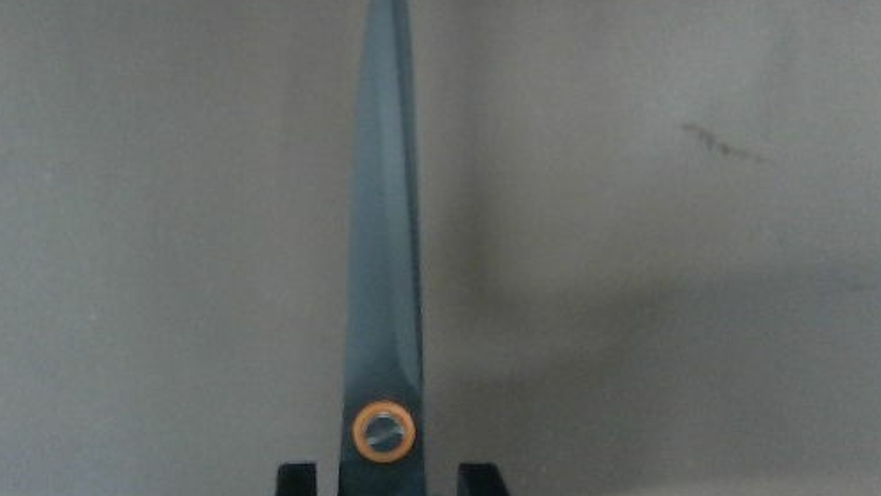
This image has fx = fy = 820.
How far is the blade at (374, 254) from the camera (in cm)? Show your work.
True span ≈ 1.2 cm
Opposite edges: (350, 254), (418, 254)
Span in pixels = 418 − 350 = 68 px
Depth = focal length × true span ÷ span in pixels = 820 × 1.2 ÷ 68 = 14.5 cm
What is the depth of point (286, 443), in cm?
17.0
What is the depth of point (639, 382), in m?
0.17
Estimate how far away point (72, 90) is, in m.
0.16
